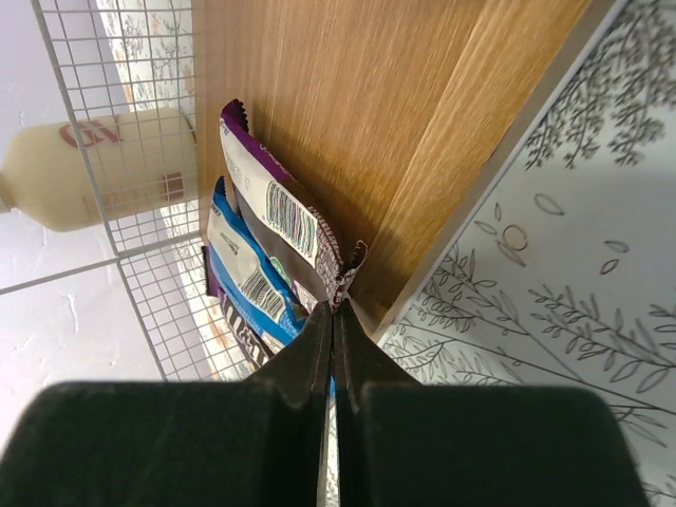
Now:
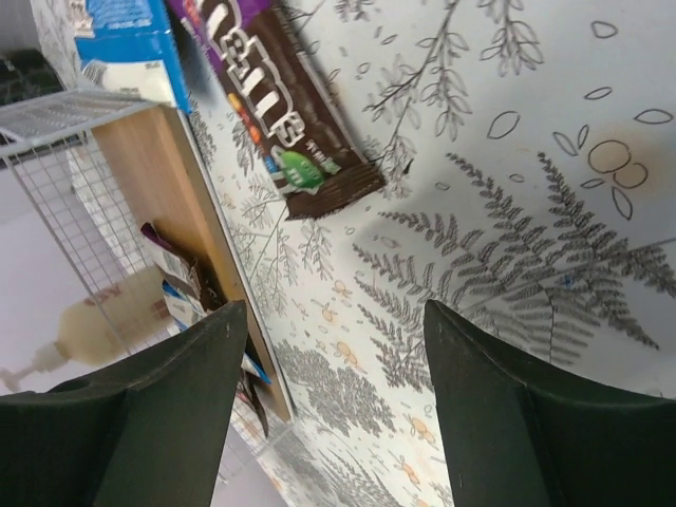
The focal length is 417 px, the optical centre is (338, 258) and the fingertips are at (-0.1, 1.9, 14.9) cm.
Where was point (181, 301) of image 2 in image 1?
[240, 240]
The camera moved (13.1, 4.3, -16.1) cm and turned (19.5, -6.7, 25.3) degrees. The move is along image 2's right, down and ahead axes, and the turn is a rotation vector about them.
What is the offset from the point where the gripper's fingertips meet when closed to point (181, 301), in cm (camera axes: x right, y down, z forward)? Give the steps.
In image 1: (240, 240)
Lens distortion: small
With the camera's turn undone = (240, 240) rotated by (-19.5, 6.7, -25.3) degrees = (319, 416)
Disparity in x = 319 - 181 = 138 px
Pixels from centre = 319 - 338 = -19 px
Depth = (focal length · move right - pixels from centre · move ahead) / disparity = (417 · 13.1 - (-19) · (-16.1)) / 138 = (5462.7 - 305.9) / 138 = 5156.8 / 138 = 37.4 cm
Right of the camera ≈ -14.2 cm
Down from the camera ≈ 3.9 cm
From the fingertips = (right, down, depth) - fingertips = (-14.2, 3.9, 37.4) - (-0.1, 1.9, 14.9) = (-14.1, 2.0, 22.5) cm
Would closing now pinch that exact spot? no
